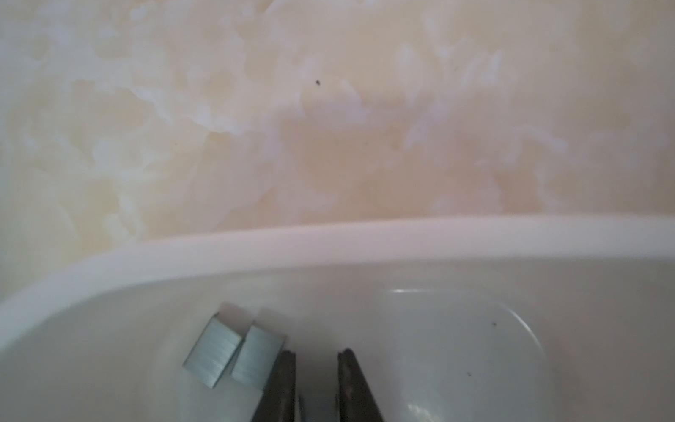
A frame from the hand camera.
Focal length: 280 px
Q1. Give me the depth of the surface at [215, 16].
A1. ~10.9 centimeters.

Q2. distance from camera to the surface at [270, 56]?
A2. ~10.9 centimeters.

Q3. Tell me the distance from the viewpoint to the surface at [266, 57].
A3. ~10.9 centimeters.

